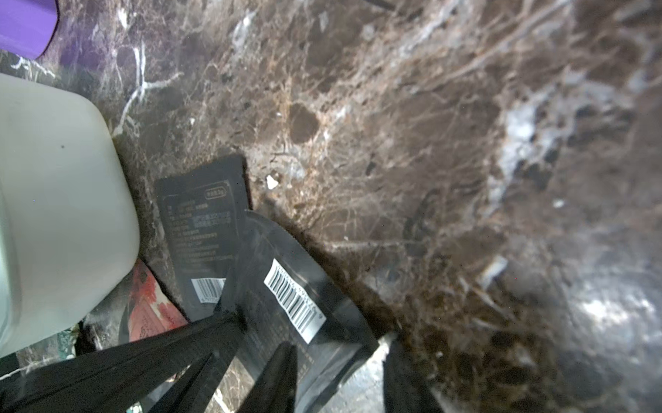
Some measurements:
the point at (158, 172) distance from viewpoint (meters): 0.172
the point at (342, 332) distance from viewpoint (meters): 0.104
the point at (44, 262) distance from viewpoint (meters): 0.139
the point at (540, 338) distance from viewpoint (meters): 0.072
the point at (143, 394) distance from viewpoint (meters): 0.094
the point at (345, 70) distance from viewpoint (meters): 0.096
